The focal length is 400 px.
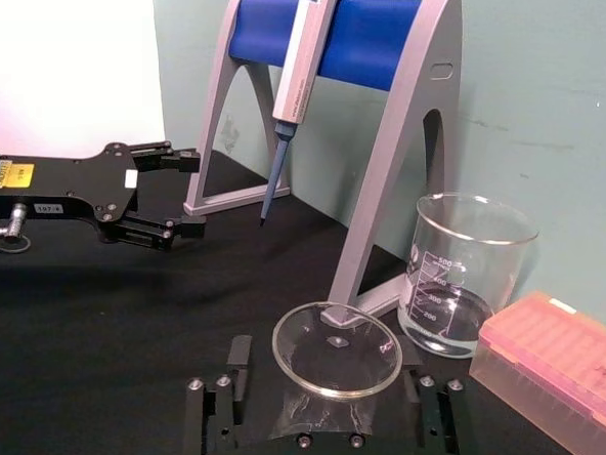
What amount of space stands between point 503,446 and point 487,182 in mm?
220

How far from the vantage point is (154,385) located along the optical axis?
0.972ft

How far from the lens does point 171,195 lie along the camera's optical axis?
23.58 inches

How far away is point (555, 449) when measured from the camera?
274 mm

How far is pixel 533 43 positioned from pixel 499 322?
22.2 centimetres

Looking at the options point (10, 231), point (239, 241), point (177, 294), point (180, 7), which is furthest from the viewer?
point (180, 7)

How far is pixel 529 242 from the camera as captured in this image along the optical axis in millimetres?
292

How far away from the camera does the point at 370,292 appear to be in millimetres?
394

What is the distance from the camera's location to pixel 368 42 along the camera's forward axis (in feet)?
1.065

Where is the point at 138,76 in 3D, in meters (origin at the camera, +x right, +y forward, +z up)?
(-0.389, 0.945, 0.358)

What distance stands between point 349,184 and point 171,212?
9.60 inches

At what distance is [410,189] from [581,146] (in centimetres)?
17.4

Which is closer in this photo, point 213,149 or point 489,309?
point 489,309

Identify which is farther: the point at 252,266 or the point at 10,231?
the point at 252,266

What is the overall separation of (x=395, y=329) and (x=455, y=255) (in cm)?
10.4

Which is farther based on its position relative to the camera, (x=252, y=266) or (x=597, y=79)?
(x=252, y=266)

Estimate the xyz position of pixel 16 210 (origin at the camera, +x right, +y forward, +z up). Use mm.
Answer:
(-198, 277, 12)

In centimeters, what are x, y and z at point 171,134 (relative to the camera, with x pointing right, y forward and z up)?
(-32.8, 100.2, 23.2)

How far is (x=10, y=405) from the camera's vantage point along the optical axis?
27.4cm

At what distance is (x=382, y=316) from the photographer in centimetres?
38.3

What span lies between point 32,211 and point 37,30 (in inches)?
28.35

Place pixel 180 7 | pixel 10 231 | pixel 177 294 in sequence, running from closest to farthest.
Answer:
pixel 10 231 → pixel 177 294 → pixel 180 7

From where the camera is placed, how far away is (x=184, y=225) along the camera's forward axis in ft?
0.987
